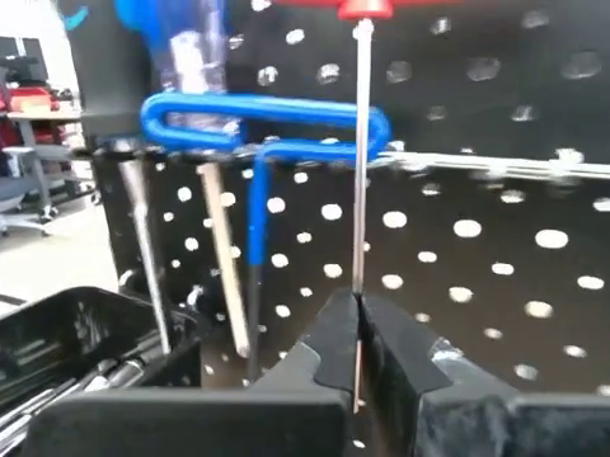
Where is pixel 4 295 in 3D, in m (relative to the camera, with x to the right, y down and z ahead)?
(-1.794, 0.399, 2.471)

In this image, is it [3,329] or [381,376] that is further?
[3,329]

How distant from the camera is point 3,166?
11.304ft

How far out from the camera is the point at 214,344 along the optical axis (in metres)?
0.22

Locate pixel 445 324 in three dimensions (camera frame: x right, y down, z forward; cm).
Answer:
(5.3, 3.6, 15.2)

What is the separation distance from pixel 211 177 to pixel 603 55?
0.13 meters

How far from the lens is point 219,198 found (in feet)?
0.55

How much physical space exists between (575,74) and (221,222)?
0.13 meters

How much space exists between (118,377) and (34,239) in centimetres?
374.3

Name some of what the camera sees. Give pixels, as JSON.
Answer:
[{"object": "thin shaft", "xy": [361, 191]}]

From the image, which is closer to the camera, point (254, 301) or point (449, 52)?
point (449, 52)

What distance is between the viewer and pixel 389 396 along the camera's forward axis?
0.239ft

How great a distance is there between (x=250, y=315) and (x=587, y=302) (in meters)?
0.13

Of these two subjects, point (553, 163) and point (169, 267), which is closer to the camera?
point (553, 163)

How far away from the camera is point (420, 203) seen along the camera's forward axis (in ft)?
0.47

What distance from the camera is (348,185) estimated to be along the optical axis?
152 mm

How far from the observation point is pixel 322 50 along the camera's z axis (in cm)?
14.0

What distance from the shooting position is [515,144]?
122 millimetres
